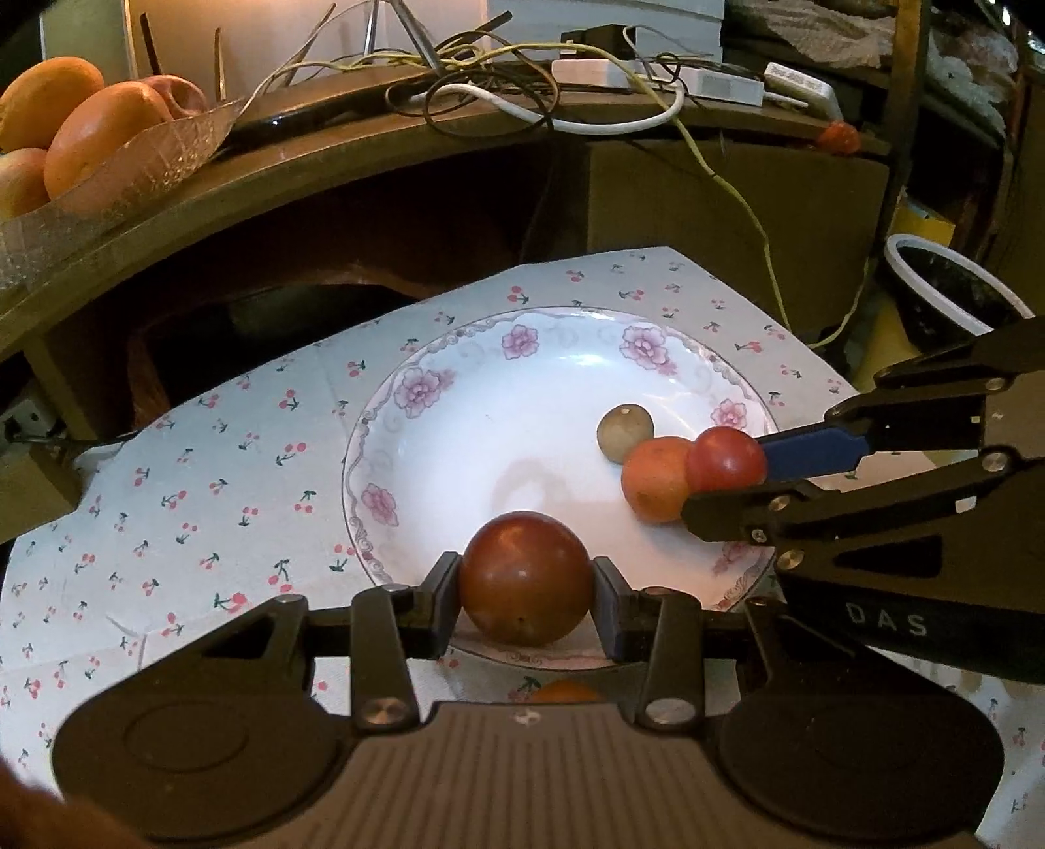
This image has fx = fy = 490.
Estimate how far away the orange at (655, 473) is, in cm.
19.0
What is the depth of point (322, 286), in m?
0.323
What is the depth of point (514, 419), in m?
0.232
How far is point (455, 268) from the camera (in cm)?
36.5
